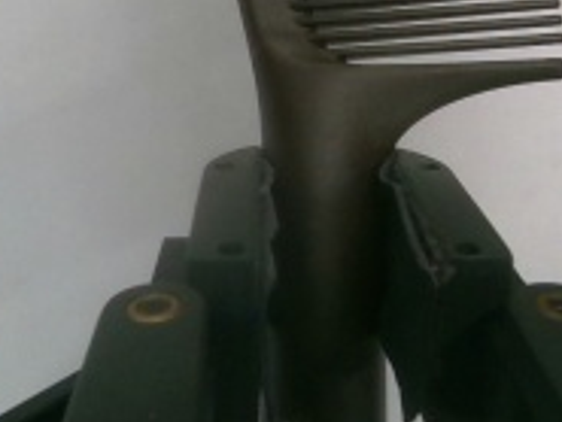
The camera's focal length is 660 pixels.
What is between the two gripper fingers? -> The handle of a dark comb.
Say whether the dark comb at [329, 195] sits closer to the lens than the spot at [62, 89] does. Yes or no? -> yes
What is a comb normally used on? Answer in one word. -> Hair
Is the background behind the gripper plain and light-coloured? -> Yes, the background is a plain light grey.
